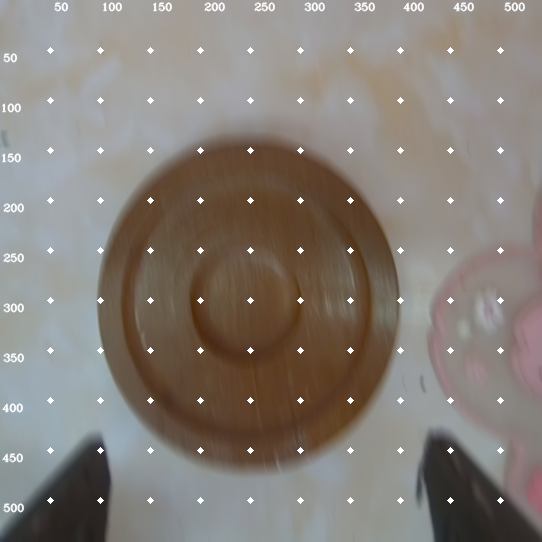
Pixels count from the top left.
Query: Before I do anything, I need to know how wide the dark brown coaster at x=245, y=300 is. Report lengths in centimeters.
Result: 10.8
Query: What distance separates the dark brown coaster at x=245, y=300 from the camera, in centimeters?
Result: 16.7
